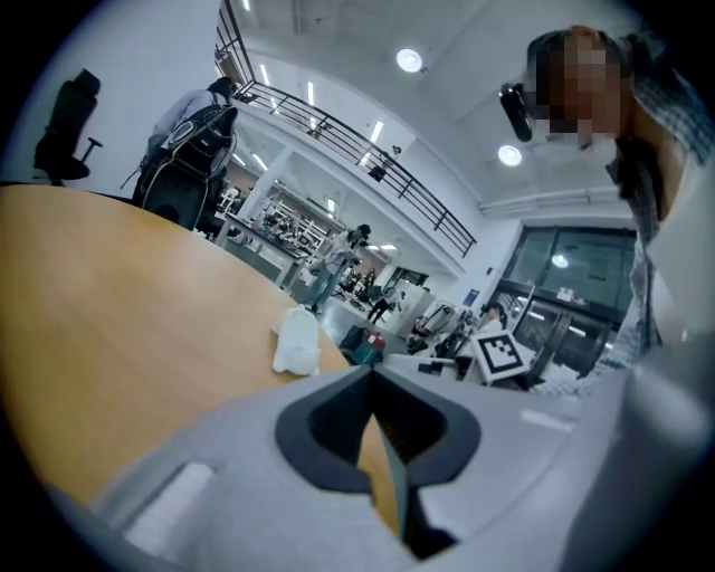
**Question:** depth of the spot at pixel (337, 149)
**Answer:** 340 cm.

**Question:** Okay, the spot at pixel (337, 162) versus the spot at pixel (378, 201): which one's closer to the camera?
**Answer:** The spot at pixel (337, 162).

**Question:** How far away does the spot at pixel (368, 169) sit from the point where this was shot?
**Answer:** 367 cm.

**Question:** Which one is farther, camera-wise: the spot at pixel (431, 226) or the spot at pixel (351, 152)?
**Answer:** The spot at pixel (431, 226).

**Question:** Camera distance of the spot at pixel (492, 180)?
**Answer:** 363 cm.

